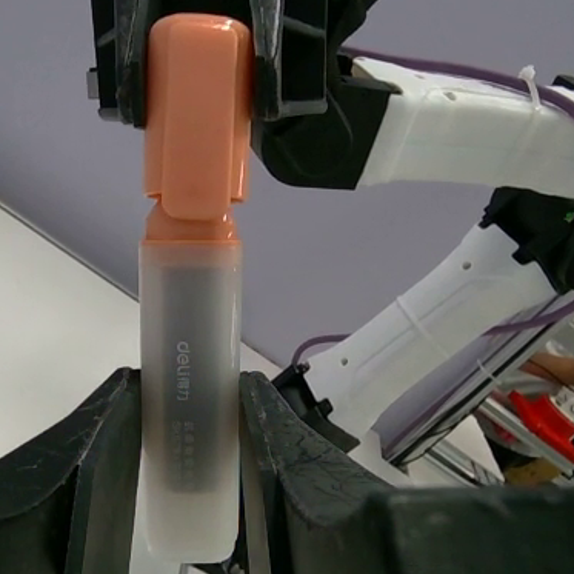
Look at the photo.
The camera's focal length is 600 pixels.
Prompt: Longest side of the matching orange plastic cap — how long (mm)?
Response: 41

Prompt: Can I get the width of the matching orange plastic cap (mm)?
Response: 22

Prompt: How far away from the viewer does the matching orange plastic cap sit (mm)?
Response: 126

